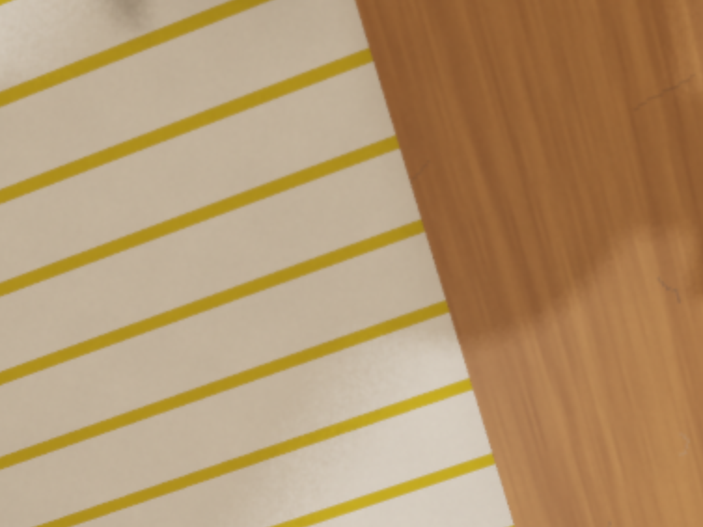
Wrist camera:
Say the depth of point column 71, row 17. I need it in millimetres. About 199 millimetres.
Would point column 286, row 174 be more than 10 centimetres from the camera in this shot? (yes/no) yes
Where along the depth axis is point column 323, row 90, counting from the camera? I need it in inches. Maybe 8.0 inches.
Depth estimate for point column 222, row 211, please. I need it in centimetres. It's 20.7 centimetres away.
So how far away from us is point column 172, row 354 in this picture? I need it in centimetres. The depth is 21.2 centimetres.
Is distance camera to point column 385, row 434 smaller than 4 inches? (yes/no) no
